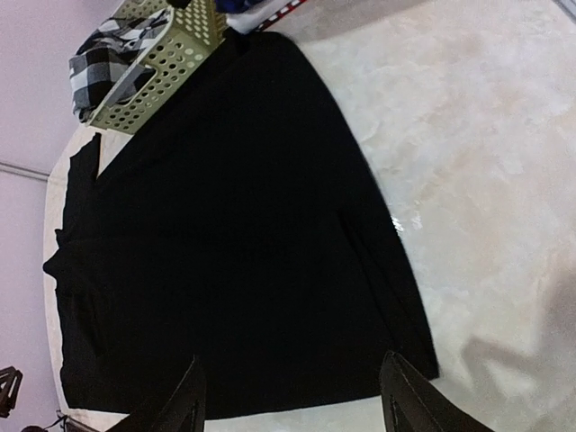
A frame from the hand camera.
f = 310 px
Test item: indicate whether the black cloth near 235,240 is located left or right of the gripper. I'm going with left.
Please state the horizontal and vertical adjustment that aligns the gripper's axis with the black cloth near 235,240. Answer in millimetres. It's 47 mm to the left and 44 mm down in the gripper's frame.
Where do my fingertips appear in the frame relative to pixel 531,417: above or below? In the frame, the fingertips are above pixel 531,417.
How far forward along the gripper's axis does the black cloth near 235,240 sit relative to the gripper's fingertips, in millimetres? Something like 168 mm.
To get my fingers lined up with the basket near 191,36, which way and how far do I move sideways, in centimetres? Should be 10.9 cm to the left.
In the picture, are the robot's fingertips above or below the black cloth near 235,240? The robot's fingertips appear below the black cloth near 235,240 in the picture.
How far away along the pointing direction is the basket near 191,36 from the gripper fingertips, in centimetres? 28.5 cm or so.
